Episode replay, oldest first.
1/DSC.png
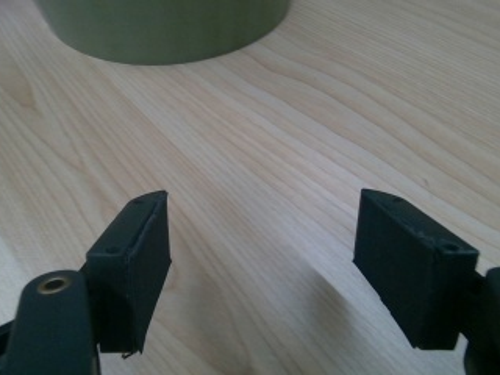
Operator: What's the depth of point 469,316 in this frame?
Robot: 6.8 centimetres.
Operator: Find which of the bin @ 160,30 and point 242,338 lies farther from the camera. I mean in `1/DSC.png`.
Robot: The bin @ 160,30.
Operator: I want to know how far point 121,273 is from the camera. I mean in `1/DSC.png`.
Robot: 6.3 centimetres.
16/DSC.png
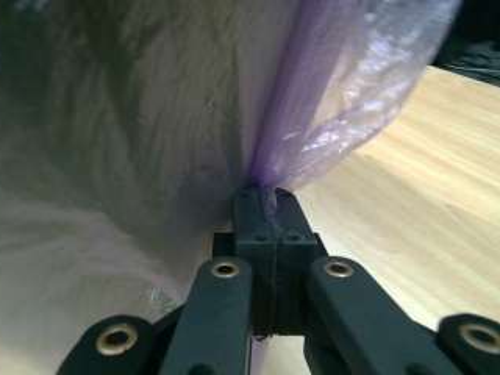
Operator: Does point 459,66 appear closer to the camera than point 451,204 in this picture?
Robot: Nope.
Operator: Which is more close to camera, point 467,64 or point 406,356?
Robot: Point 406,356.
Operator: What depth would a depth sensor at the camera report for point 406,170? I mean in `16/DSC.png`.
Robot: 28.2 centimetres.
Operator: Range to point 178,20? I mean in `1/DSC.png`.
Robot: 16.1 centimetres.
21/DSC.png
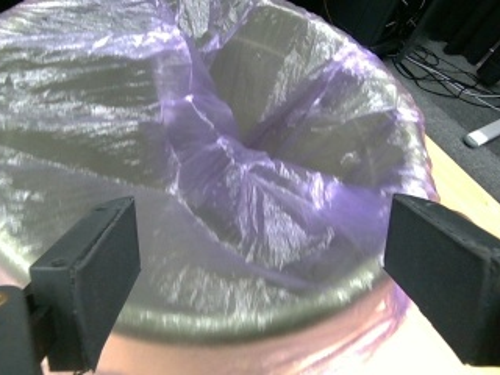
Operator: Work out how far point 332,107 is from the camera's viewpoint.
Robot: 20.7 centimetres.
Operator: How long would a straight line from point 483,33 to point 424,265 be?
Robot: 224.1 centimetres.
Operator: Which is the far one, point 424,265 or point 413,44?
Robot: Point 413,44.
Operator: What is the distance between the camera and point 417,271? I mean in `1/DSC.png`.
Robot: 7.2 centimetres.
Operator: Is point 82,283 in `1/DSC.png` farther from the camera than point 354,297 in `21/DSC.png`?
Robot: Nope.
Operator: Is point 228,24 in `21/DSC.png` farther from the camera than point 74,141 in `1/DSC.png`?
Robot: Yep.
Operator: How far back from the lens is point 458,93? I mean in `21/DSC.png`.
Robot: 175.7 centimetres.
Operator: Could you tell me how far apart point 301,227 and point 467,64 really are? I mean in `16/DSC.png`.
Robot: 199.4 centimetres.
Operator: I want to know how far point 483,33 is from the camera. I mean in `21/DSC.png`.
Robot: 181.5 centimetres.
